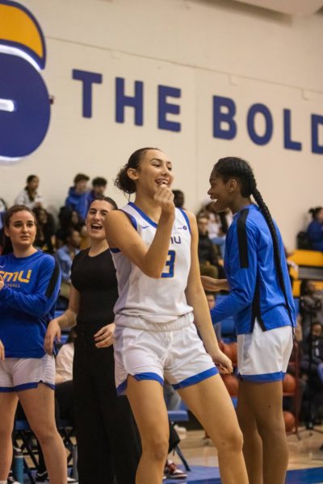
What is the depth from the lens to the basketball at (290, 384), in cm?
1090.6
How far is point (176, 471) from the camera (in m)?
6.828
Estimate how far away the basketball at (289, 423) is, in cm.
1051.6
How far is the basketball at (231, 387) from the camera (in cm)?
977.3
